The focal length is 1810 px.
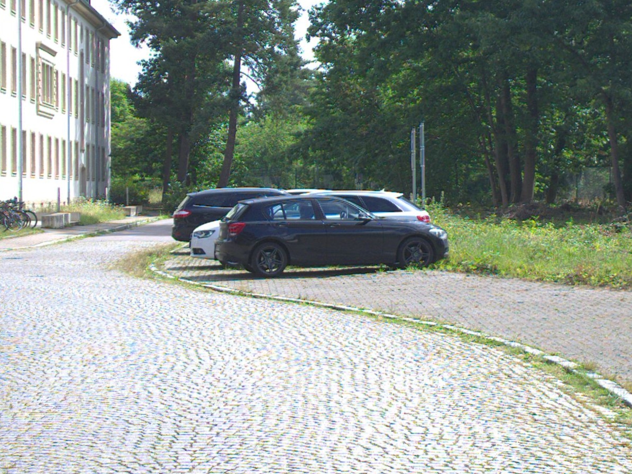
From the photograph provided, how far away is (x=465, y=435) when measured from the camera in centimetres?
1156

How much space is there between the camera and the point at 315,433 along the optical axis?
11.4m

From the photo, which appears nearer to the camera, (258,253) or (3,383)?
(3,383)

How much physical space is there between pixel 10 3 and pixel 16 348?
58217 mm

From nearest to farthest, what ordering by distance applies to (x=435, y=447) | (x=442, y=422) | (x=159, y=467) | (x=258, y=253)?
1. (x=159, y=467)
2. (x=435, y=447)
3. (x=442, y=422)
4. (x=258, y=253)

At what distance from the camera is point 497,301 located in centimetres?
2575

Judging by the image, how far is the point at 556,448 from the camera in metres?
11.0

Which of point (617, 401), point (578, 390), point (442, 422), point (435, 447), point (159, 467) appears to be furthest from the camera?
point (578, 390)

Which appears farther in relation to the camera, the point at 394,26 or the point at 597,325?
the point at 394,26

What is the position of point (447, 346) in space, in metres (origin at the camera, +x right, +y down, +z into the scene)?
(1.31, 1.09, 18.21)

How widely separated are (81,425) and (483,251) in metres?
22.6

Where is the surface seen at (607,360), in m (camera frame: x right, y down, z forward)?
(2.74, 1.15, 17.04)

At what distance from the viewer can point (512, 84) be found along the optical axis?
247 ft

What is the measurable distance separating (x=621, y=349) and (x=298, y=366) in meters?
4.01

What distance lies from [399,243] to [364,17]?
46251 millimetres

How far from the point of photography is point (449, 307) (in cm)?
2465

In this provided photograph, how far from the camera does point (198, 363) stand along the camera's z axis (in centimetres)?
1593

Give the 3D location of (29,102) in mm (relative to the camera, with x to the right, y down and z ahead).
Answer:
(-12533, -5818, 78906)

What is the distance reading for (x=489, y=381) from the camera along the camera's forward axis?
14898mm

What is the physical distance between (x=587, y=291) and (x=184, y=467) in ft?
59.6

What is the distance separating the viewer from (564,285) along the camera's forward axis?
94.8ft

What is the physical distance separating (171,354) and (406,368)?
7.68 feet

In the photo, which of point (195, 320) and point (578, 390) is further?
point (195, 320)
